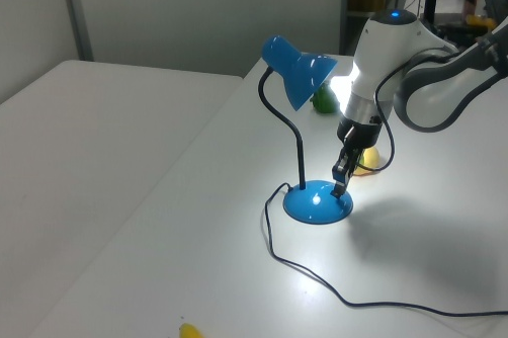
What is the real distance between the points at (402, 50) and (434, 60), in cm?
5.6
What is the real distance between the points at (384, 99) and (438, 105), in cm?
13.8
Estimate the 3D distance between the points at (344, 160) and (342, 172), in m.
0.023
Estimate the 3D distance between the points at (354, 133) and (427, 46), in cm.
18.7
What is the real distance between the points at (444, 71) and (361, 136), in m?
0.215
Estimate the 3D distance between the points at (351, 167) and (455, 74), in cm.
30.5
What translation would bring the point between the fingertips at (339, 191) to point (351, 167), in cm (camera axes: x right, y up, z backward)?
1.6, 4.3, 5.5
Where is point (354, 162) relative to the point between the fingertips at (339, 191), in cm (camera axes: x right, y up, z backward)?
1.9, 5.0, 7.5
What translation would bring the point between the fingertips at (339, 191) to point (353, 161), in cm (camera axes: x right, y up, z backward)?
1.7, 5.2, 7.5
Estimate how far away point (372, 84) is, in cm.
99.8
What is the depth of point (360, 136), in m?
1.066
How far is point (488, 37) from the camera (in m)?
0.859
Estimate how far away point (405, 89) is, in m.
0.915
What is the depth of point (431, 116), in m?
0.909
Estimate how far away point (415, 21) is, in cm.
94.9
